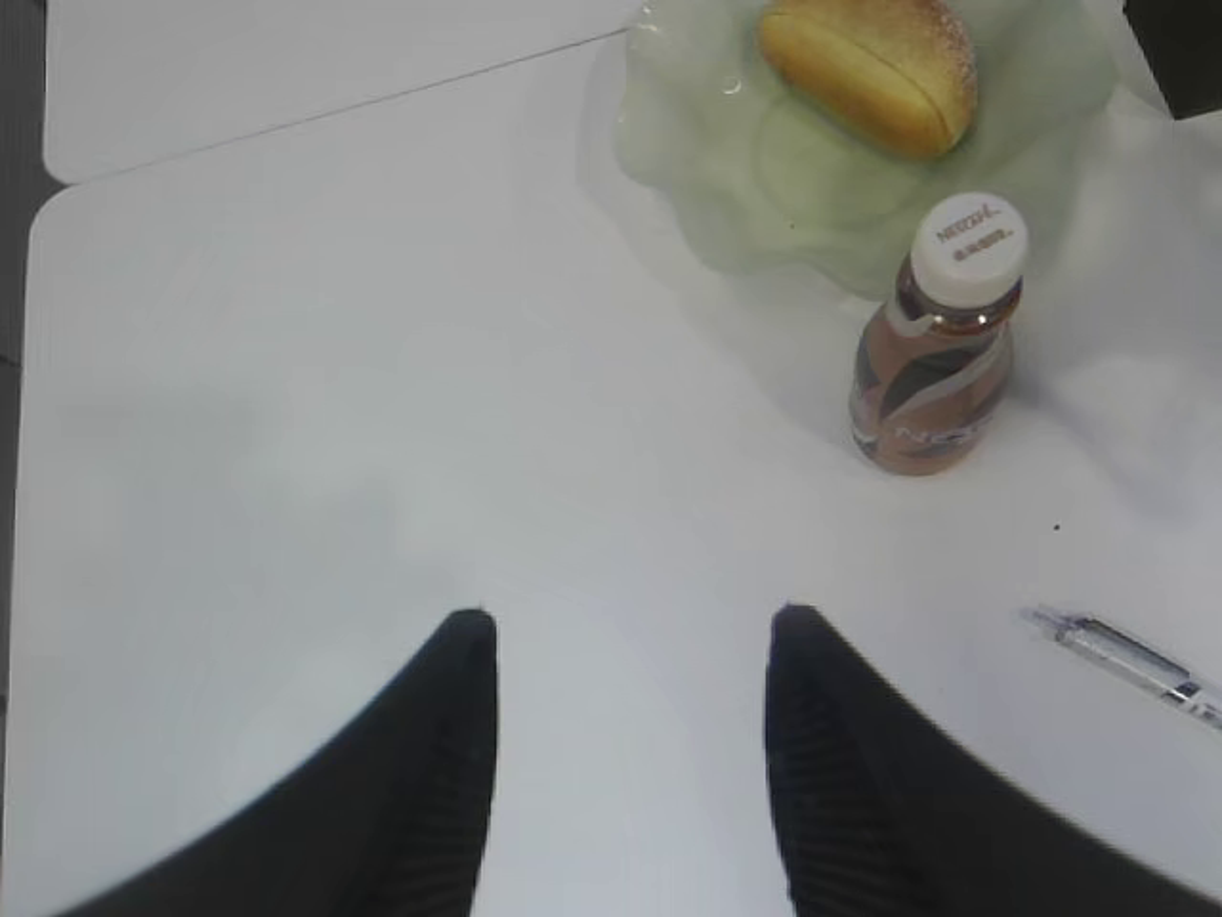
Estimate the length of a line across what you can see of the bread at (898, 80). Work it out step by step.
Actual size ≈ 9.1 cm
Opposite edges: (785, 80), (976, 80)
Size in the image = 976 − 785 = 191 px
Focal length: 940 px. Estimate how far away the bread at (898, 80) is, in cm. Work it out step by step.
Depth = focal length × actual size ÷ size in the image = 940 × 9.1 ÷ 191 = 44.8 cm
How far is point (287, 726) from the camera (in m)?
0.437
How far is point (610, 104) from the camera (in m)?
0.519
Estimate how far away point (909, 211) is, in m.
0.459
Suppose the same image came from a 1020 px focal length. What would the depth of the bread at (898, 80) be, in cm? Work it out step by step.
Depth = focal length × actual size ÷ size in the image = 1020 × 9.1 ÷ 191 = 48.6 cm
